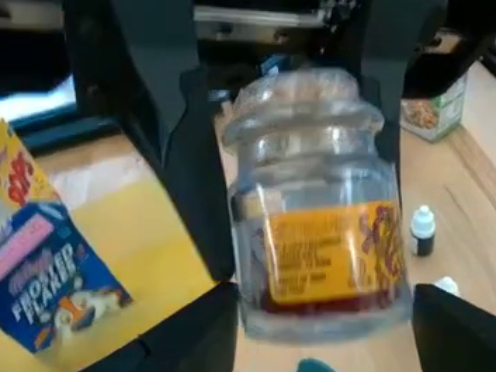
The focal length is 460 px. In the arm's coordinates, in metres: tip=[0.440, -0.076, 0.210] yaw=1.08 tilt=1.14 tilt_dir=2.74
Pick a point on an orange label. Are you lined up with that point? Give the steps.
Orange label: pixel (332, 246)
Going straight down, the gripper lands at: (324, 302)
Offset right in the picture ≈ 0.004 m
Offset up in the picture ≈ 0.002 m
Picture right, in the arm's axes = (cos(yaw), sin(yaw)) = (cos(1.08), sin(1.08)) = (0.471, 0.882)
Picture up, in the arm's axes = (-sin(yaw), cos(yaw)) = (-0.882, 0.471)
Move = offset right · picture right + offset up · picture up = 0.004 · (0.471, 0.882) + 0.002 · (-0.882, 0.471) = (0.000, 0.004) m
New position = tip + move = (0.440, -0.076) + (0.000, 0.004) = (0.440, -0.072) m
Distance to move = √(0.000² + 0.004²) = 0.004 m
Lined up (within 0.02 m)? 0.004 < 0.02, so yes
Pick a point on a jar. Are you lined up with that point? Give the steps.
Jar: pixel (314, 198)
Going straight down, the gripper lands at: (324, 302)
Offset right in the picture ≈ 0.001 m
Offset up in the picture ≈ 0.011 m
Picture right, in the arm's axes = (cos(yaw), sin(yaw)) = (cos(1.08), sin(1.08)) = (0.471, 0.882)
Picture up, in the arm's axes = (-sin(yaw), cos(yaw)) = (-0.882, 0.471)
Move = offset right · picture right + offset up · picture up = 0.001 · (0.471, 0.882) + 0.011 · (-0.882, 0.471) = (-0.009, 0.006) m
New position = tip + move = (0.440, -0.076) + (-0.009, 0.006) = (0.431, -0.070) m
Distance to move = √((-0.009)² + 0.006²) = 0.011 m
Lined up (within 0.02 m)? 0.011 < 0.02, so yes
